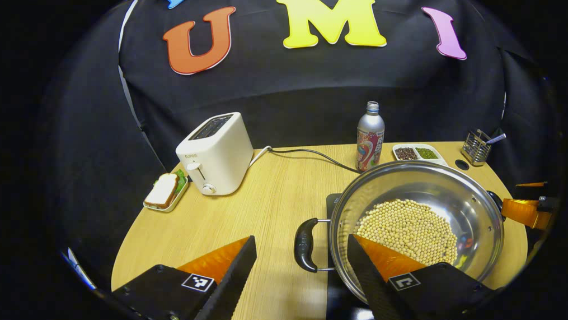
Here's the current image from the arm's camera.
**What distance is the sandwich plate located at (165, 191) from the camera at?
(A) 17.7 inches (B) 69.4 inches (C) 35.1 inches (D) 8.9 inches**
(A) 17.7 inches

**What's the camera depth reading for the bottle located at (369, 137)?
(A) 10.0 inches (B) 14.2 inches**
(B) 14.2 inches

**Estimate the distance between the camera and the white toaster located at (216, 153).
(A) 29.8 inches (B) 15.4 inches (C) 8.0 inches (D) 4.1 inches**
(B) 15.4 inches

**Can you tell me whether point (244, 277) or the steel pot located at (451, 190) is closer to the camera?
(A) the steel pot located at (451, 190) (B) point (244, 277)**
(B) point (244, 277)

